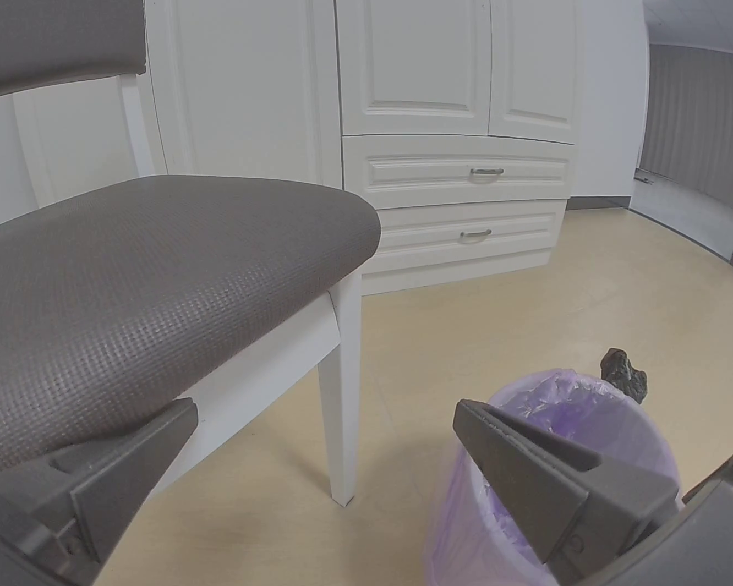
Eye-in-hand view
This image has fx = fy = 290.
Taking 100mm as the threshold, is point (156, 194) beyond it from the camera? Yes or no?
Yes.
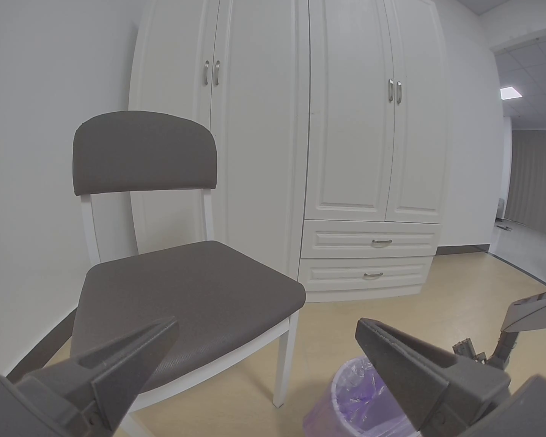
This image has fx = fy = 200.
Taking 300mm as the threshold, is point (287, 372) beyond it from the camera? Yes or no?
Yes.
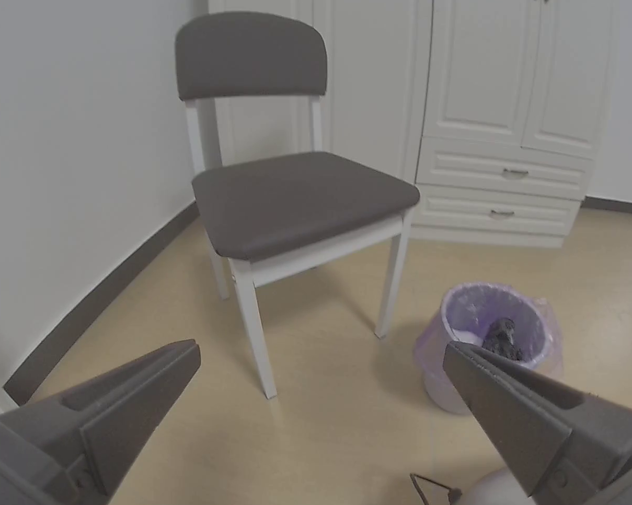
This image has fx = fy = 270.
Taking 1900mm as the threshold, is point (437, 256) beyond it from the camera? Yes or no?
No.
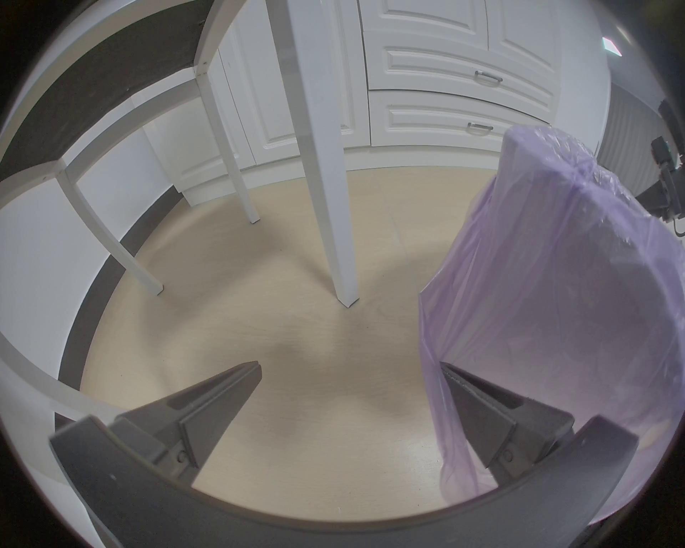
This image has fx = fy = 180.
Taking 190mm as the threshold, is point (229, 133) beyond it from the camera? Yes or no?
Yes.
